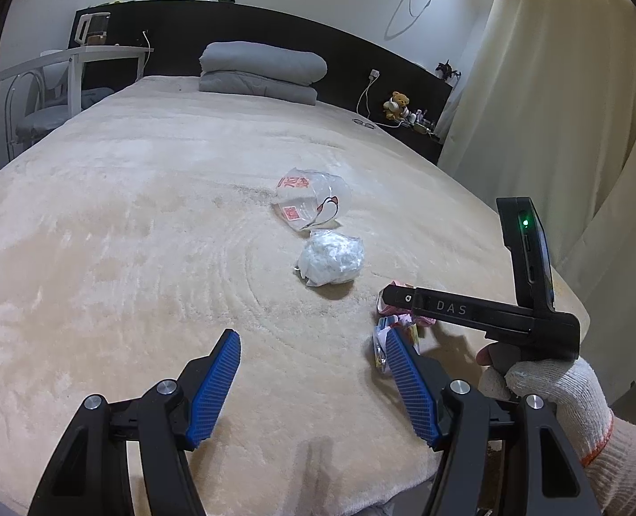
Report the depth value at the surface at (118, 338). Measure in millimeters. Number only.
159

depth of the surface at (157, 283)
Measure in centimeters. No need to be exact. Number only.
21

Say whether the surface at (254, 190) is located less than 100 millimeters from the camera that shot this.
Nope

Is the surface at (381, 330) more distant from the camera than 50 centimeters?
Nope

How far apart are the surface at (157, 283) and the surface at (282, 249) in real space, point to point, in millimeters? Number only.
136

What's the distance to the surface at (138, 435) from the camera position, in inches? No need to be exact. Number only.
2

